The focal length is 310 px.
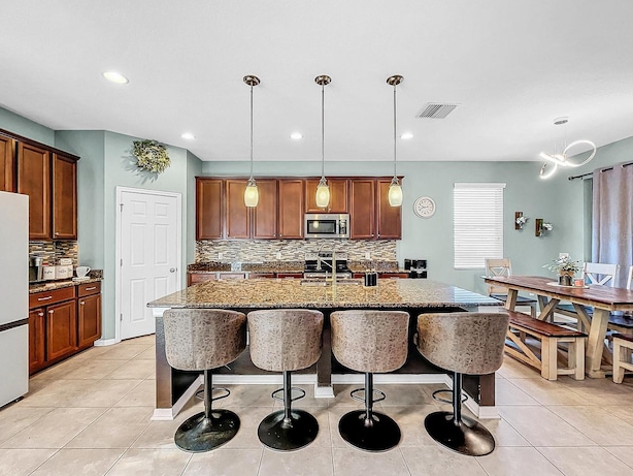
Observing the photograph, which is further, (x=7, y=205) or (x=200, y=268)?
(x=200, y=268)

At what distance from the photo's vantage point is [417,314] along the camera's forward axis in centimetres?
262

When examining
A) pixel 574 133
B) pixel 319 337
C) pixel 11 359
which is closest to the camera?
pixel 319 337

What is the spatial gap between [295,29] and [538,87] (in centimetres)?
226

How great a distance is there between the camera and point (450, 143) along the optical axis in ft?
14.3

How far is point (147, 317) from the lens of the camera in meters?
4.30

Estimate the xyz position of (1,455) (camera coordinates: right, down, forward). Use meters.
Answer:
(-1.96, 1.36, 1.92)

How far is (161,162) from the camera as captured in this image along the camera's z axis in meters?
4.24

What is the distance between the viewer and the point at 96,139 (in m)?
3.91

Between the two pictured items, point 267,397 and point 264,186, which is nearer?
point 267,397

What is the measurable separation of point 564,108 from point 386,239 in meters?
2.79

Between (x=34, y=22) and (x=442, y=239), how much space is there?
17.9 ft

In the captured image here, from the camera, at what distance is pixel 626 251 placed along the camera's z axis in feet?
13.4

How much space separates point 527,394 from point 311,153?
157 inches

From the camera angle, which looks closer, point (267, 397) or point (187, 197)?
point (267, 397)

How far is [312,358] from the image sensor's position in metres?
2.02

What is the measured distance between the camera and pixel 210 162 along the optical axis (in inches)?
212

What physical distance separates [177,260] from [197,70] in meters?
2.92

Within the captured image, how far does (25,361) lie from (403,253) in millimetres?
4918

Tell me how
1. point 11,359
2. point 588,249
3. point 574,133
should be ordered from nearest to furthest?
point 11,359
point 574,133
point 588,249

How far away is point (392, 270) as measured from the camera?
204 inches

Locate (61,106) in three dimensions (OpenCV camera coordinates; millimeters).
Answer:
(-2672, -1369, 3207)

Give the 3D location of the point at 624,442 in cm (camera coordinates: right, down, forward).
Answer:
(202, 134, 201)
